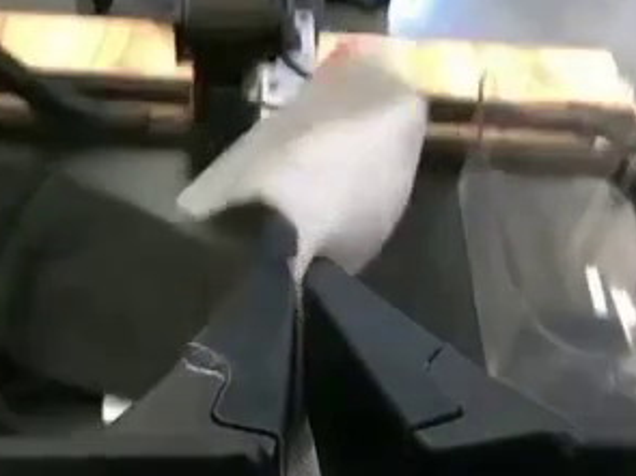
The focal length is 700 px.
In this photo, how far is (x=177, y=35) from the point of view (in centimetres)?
52.4

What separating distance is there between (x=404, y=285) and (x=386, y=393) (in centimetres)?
48.3

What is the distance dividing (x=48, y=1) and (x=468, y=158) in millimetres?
1877

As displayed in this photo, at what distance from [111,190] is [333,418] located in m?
0.511

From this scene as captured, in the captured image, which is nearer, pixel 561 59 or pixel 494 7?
pixel 561 59

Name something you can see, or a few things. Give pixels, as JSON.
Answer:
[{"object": "cloth", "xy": [322, 162]}]

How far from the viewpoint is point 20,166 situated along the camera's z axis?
53.5 cm

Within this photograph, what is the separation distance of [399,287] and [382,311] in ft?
1.519

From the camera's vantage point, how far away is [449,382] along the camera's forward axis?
0.070 m

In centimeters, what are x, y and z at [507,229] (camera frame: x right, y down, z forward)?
(15.1, -0.9, 58.8)

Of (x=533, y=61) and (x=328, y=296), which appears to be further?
(x=533, y=61)

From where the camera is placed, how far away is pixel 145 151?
59.8 cm

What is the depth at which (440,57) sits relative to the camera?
712mm

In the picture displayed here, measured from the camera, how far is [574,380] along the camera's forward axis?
454 millimetres

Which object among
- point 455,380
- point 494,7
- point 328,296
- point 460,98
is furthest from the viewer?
point 494,7

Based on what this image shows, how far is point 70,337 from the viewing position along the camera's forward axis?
0.437 metres

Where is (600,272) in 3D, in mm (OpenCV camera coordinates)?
(215, 25, 570)

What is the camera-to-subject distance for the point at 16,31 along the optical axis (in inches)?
26.62
